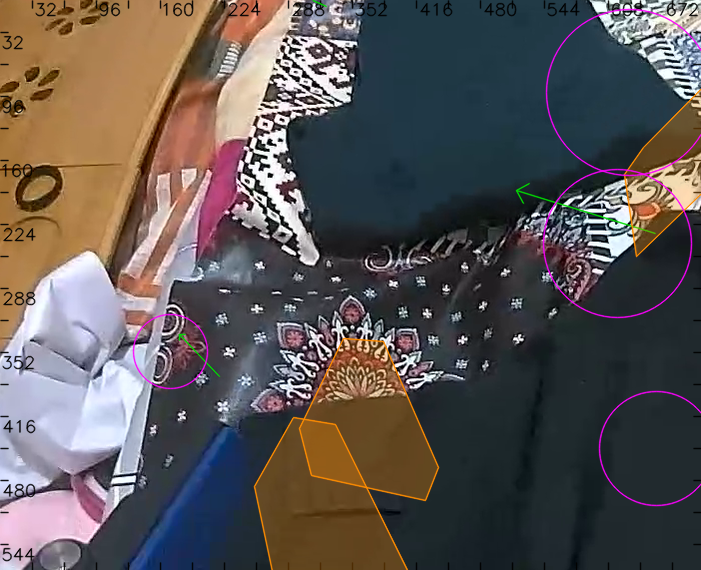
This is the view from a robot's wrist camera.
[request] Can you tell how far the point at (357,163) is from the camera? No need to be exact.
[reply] Its depth is about 378 millimeters.
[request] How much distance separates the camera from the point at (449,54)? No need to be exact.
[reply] That's 435 millimeters.
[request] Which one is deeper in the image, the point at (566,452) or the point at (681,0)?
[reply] The point at (681,0) is the farther one.
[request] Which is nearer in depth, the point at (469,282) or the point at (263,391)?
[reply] Going with the point at (263,391).
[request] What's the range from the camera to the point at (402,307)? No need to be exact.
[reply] Close to 338 millimeters.
